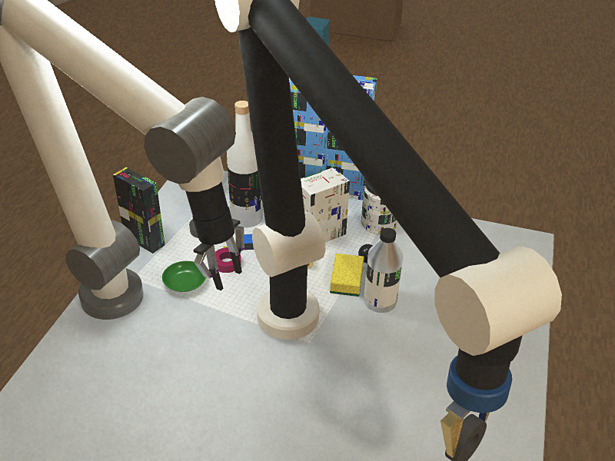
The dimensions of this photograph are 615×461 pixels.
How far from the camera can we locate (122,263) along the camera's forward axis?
4.492 feet

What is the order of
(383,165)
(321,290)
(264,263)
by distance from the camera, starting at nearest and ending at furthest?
(383,165) → (264,263) → (321,290)

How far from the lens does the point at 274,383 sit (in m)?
1.30

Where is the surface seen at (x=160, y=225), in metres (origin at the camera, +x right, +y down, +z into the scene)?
(-0.320, -0.011, 1.553)

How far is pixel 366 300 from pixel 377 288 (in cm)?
5.5

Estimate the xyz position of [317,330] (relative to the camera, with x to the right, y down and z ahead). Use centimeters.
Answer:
(2.0, 19.8, 140.5)

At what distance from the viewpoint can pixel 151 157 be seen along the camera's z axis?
3.520 ft

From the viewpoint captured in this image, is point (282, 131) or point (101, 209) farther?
point (101, 209)

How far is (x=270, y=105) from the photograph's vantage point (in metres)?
1.15

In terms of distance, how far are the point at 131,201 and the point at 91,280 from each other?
0.729 feet

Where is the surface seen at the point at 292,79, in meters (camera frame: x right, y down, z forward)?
(-0.021, -0.214, 1.009)

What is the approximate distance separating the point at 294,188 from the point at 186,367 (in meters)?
0.40

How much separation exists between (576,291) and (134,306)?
5.746ft

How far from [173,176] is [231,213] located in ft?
1.89

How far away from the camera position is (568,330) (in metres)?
2.43

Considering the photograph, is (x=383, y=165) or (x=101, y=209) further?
(x=101, y=209)

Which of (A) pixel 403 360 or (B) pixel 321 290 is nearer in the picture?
(A) pixel 403 360

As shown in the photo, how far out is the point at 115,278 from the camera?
1.39 meters

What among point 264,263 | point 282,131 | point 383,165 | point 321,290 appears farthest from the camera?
point 321,290

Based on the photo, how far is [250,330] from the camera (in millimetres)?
1402

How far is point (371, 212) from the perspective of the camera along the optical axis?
1.60 meters

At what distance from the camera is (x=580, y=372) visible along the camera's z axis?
2290 mm

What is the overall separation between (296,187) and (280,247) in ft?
0.35
